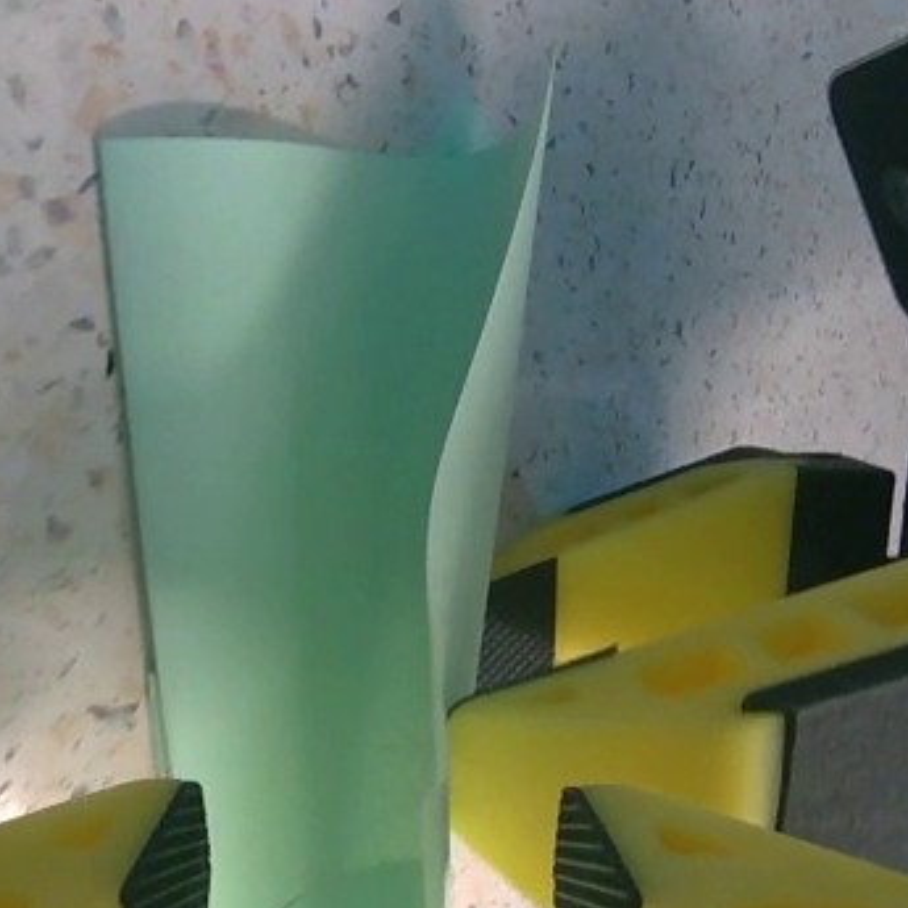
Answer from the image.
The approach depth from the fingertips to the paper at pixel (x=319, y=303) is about 6.1 centimetres.
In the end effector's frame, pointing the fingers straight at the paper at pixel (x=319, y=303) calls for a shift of 0.9 centimetres left and 2.9 centimetres up.
